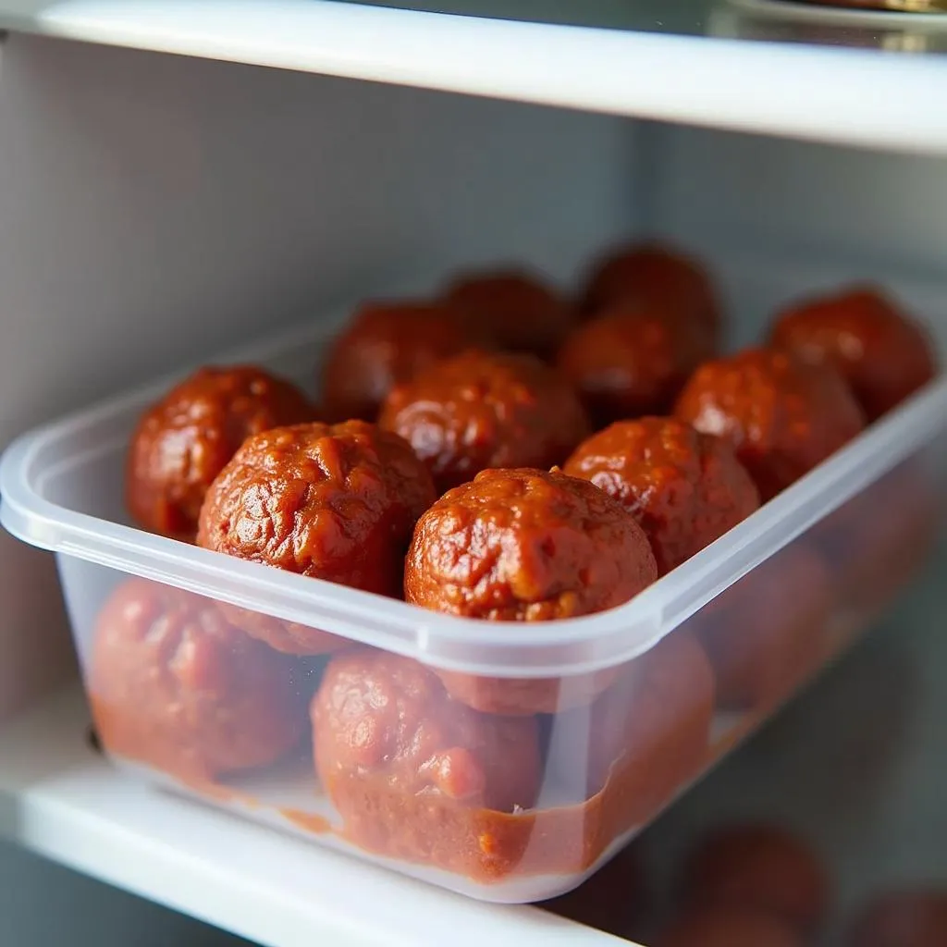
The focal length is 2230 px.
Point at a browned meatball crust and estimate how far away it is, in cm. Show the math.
Location: (318, 512)
Edge pixels: (206, 548), (424, 467)
Size in the image = sqrt((424 - 206)**2 + (548 - 467)**2) = 233 px
True size ~ 3.9 cm
Depth = focal length * true size / size in the image = 2230 * 3.9 / 233 = 37.3 cm
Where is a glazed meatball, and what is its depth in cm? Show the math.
Location: (525, 570)
Edge pixels: (438, 672), (605, 495)
Size in the image = sqrt((605 - 438)**2 + (672 - 495)**2) = 243 px
True size ~ 3.9 cm
Depth = focal length * true size / size in the image = 2230 * 3.9 / 243 = 35.8 cm
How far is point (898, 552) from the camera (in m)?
0.481
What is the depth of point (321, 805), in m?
0.388
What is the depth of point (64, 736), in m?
0.428
